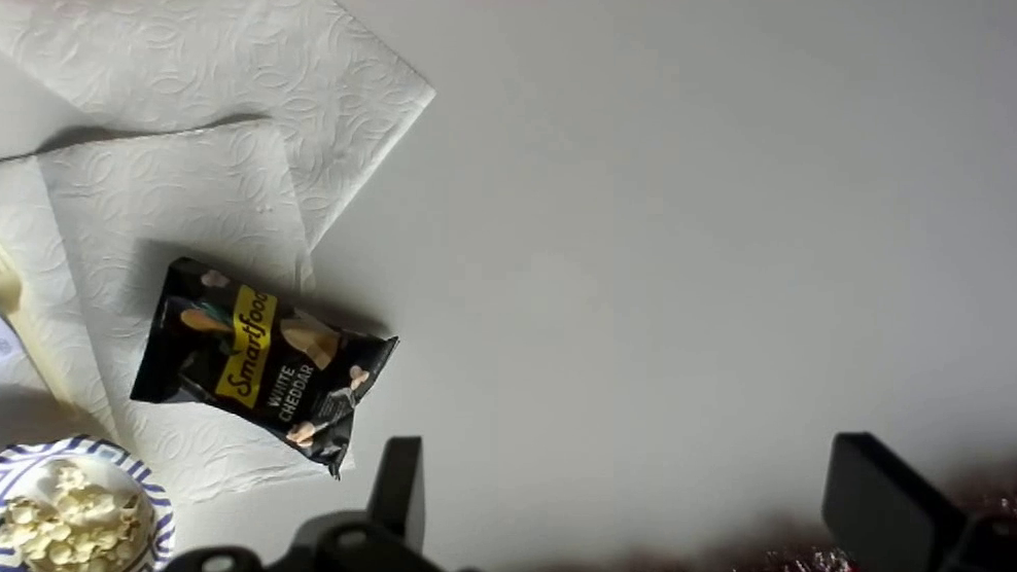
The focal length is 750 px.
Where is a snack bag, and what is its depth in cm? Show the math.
Position in the image: (260, 355)
Opposite edges: (151, 324), (359, 402)
Span in the image = √((359 − 151)² + (402 − 324)²) = 222 px
Actual span ≈ 15.9 cm
Depth = focal length × actual span ÷ span in the image = 750 × 15.9 ÷ 222 = 53.7 cm
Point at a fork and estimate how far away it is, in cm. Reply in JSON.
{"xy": [6, 290], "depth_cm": 55.8}
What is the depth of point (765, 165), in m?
0.627
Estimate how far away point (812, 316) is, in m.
0.653
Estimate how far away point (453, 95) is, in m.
0.587
